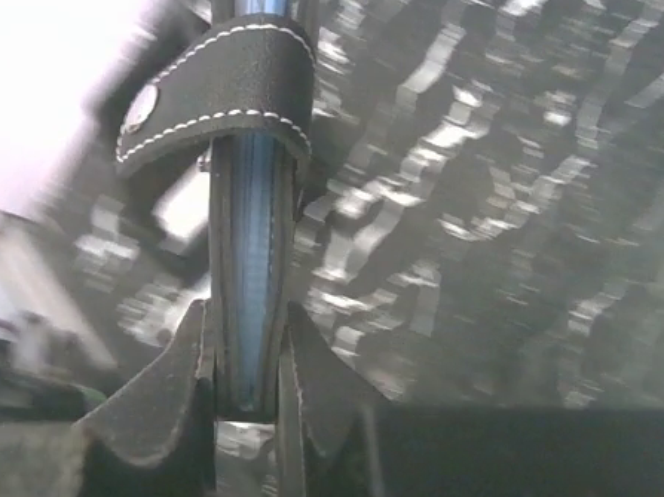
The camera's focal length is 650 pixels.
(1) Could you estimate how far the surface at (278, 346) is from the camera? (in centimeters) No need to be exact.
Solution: Close to 11 centimeters.
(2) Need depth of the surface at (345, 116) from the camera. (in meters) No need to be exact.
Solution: 0.45 meters.
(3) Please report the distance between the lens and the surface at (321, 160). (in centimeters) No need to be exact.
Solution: Close to 45 centimeters.
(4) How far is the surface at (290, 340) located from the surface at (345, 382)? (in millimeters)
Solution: Straight line: 20 millimeters.
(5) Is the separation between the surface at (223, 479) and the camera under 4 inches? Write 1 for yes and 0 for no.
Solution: 1
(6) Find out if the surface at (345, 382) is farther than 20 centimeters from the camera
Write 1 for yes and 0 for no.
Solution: 0
